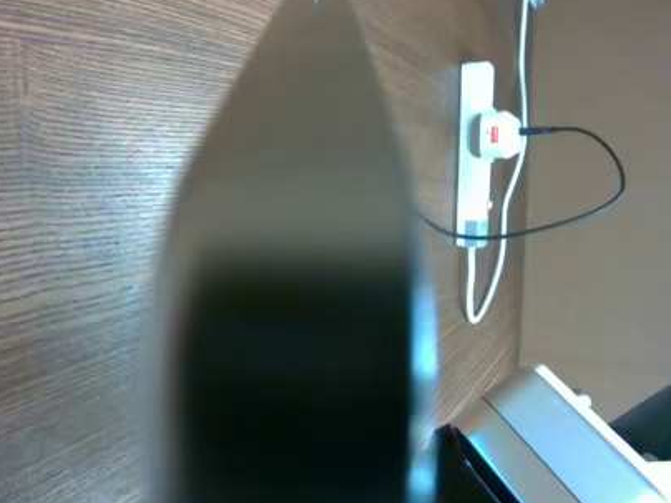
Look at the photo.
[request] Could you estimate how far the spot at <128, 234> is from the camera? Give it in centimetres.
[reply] 21.8 cm from the camera.
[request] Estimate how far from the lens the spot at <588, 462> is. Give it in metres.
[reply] Estimated at 0.115 m.
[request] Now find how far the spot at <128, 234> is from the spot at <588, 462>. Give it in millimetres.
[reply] Close to 179 mm.
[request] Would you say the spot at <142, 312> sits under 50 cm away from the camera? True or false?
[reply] true
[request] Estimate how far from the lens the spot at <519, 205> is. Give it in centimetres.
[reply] Around 90.2 cm.
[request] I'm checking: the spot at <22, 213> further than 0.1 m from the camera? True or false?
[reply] true
